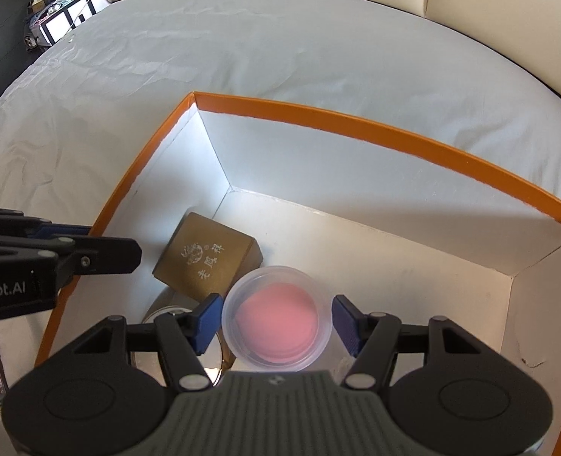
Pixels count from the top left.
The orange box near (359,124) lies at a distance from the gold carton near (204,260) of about 5.2 inches.
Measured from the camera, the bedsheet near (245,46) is 14.9 inches away.
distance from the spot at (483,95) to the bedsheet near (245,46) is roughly 14.6 inches
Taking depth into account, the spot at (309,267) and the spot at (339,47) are 13.3 inches apart.
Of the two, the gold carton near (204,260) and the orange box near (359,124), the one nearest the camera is the orange box.
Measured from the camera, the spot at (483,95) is 12.1 inches away.
